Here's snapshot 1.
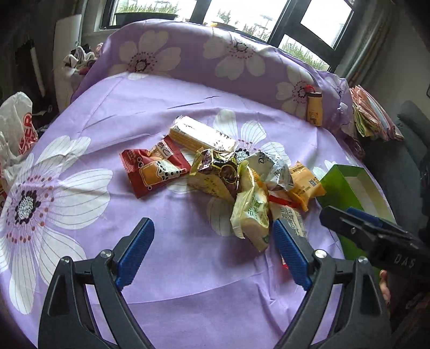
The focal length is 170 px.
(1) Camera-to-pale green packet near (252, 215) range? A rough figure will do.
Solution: 16 cm
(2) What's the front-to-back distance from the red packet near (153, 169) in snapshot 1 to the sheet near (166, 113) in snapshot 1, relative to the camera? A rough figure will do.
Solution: 9 cm
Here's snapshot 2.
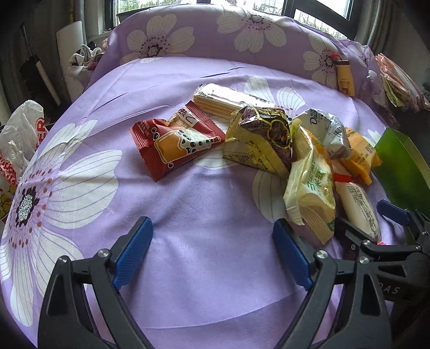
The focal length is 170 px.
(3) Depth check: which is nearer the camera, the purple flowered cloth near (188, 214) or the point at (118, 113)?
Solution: The purple flowered cloth near (188, 214)
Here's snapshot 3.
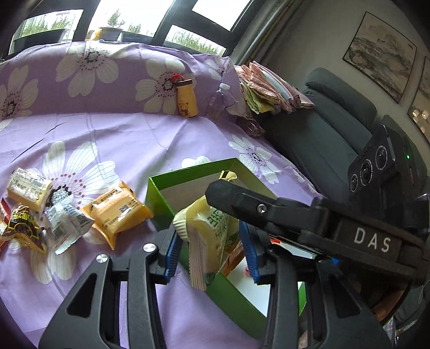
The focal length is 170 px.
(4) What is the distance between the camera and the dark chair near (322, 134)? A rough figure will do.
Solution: 74 cm
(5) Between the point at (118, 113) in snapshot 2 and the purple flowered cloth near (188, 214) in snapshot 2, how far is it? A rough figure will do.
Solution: 15 cm
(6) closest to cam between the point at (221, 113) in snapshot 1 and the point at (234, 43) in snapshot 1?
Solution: The point at (221, 113) in snapshot 1
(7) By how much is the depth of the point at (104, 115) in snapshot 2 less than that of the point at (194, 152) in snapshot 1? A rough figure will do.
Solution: 8 cm
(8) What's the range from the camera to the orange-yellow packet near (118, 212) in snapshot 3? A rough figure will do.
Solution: 19 cm
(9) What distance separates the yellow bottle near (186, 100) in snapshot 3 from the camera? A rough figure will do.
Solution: 54 cm
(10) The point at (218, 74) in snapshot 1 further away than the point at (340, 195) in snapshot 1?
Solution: Yes
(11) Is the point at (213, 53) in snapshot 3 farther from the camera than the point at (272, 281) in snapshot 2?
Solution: Yes
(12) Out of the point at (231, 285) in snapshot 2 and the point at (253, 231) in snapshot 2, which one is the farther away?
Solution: The point at (253, 231) in snapshot 2
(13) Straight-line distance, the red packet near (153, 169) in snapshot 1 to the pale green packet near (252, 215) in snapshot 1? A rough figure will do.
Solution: 12 cm
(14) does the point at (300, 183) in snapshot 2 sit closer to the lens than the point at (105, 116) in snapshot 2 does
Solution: Yes
